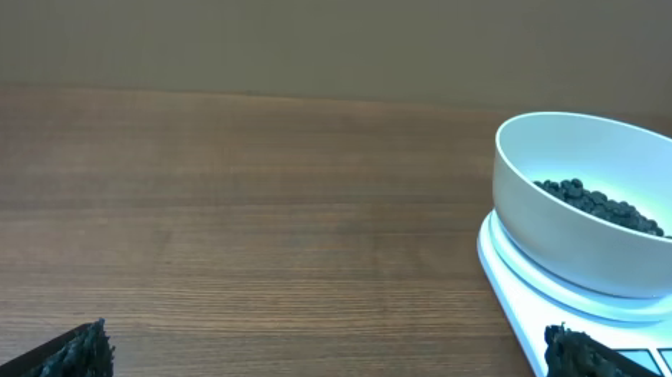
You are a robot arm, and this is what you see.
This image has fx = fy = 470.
Question: How far does the camera sit from pixel 603,166? Tell me briefly.
Answer: From the lens, pixel 603,166 is about 38.6 cm away.

Question: I want to know how far pixel 72,360 is from the camera. Tell me briefly.
Answer: The photo places pixel 72,360 at a depth of 8.2 cm.

Question: Depth estimate for pixel 94,238, please. Tell me briefly.
Answer: In camera coordinates, pixel 94,238 has a depth of 35.8 cm.

Question: How far off is pixel 50,359 from whoever took this picture? Tell me briefly.
Answer: The distance from the camera to pixel 50,359 is 7.7 cm.

Question: Figure out whether pixel 642,202 or pixel 22,116 is nearer the camera. Answer in a sentence.
Answer: In the depth comparison of pixel 22,116 and pixel 642,202, the closer one is pixel 642,202.

Question: Need depth of pixel 580,172 from the camera. Answer in a sentence.
Answer: Relative to the camera, pixel 580,172 sits at a depth of 39.2 cm.

